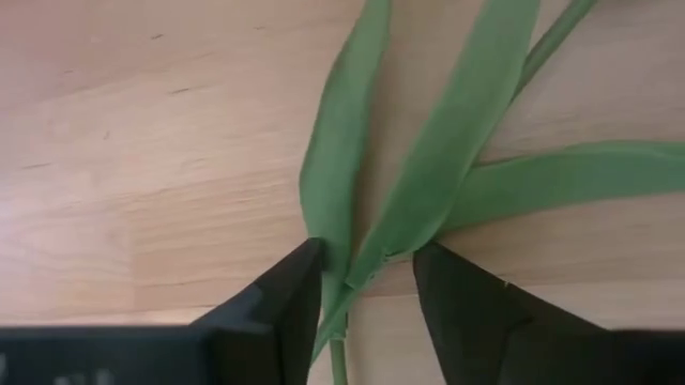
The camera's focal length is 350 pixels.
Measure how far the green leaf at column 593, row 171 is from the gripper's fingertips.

about 6.1 centimeters

